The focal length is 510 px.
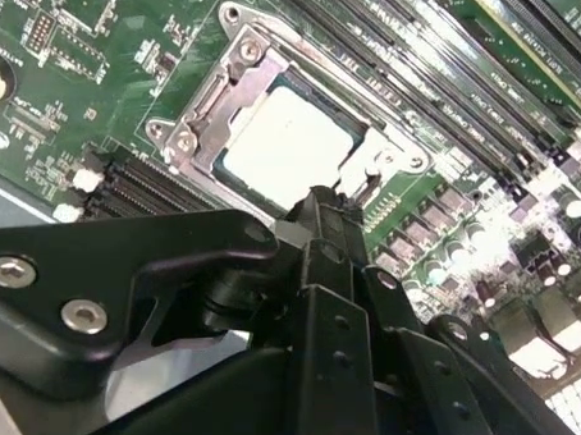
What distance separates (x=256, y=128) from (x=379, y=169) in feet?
0.175

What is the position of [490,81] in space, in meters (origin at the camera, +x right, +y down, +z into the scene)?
(0.076, -0.052, 0.196)

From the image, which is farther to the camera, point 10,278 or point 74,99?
point 74,99

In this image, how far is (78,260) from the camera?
78 mm

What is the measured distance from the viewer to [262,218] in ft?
0.747

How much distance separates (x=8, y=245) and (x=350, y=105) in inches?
5.93

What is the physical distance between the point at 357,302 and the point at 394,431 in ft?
0.131

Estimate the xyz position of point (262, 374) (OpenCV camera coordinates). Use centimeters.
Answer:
(-0.4, 2.5, 8.0)

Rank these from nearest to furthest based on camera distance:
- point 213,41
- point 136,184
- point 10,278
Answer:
point 10,278
point 213,41
point 136,184

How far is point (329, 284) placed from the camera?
0.110m

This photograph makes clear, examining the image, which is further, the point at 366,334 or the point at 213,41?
the point at 213,41

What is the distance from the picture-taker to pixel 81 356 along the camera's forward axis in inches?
2.54

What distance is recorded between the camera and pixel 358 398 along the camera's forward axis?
2.91 inches

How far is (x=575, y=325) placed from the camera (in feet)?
0.724

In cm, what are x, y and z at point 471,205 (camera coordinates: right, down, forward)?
(8.0, -0.5, 22.4)

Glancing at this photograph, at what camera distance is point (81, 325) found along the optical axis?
0.222ft

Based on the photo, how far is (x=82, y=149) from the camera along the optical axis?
0.219 metres

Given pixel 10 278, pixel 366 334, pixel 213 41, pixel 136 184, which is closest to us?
pixel 10 278

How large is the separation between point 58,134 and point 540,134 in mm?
198

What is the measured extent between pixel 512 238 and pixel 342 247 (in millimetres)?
135

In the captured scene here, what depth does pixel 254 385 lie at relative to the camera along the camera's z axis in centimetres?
7.6

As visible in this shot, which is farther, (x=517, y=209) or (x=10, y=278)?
(x=517, y=209)

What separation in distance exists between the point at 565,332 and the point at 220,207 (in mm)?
164
